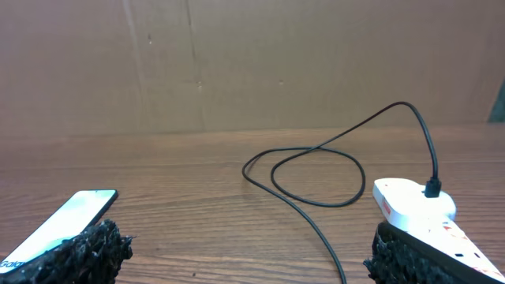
To grab the phone at x=81, y=211, do I steer left or right? -> Left
What's the camera depth reading for the phone at x=81, y=211? -> 15.2 inches
